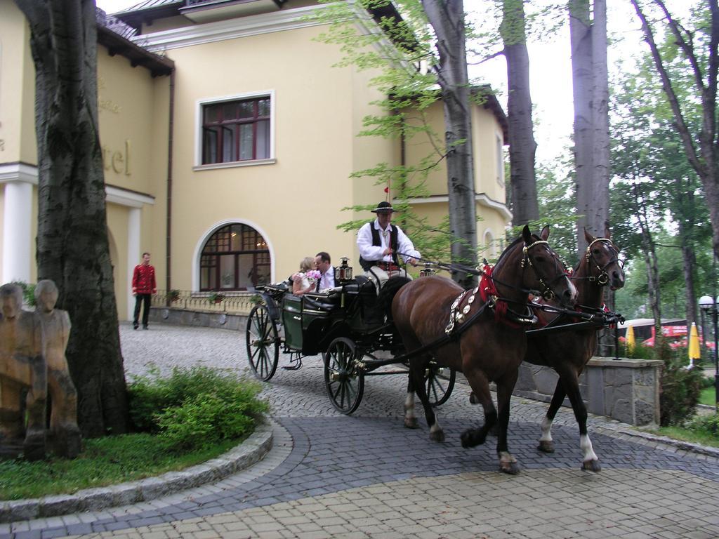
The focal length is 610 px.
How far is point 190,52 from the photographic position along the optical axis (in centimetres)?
1948

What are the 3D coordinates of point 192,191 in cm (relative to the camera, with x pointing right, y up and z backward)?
(-527, 247, -1941)

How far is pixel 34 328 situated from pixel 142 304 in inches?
540

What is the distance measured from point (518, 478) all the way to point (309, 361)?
718 centimetres

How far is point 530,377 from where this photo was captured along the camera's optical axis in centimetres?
916

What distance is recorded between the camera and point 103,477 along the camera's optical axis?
4.70 meters

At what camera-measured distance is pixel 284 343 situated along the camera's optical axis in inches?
358

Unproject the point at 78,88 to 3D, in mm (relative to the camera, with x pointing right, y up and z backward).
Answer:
(-2608, 1684, -5699)

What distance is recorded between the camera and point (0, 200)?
1576 cm

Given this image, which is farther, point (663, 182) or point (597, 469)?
point (663, 182)

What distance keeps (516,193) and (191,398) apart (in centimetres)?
736

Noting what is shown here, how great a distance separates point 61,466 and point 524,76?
10.1 metres

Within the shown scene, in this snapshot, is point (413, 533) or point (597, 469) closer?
point (413, 533)

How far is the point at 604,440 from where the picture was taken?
6.88 metres

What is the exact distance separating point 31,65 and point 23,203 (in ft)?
11.5

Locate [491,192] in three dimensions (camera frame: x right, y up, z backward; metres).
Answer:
(4.53, 2.63, -21.02)

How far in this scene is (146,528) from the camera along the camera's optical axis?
4102 millimetres

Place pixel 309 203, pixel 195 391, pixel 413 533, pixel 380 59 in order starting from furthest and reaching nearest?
pixel 309 203
pixel 380 59
pixel 195 391
pixel 413 533

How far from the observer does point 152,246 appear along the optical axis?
19.8 m

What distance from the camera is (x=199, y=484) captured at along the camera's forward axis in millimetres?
4980

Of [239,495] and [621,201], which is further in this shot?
[621,201]

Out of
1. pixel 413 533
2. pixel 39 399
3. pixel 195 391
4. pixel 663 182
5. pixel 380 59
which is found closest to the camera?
pixel 413 533

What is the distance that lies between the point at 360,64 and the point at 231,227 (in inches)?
356
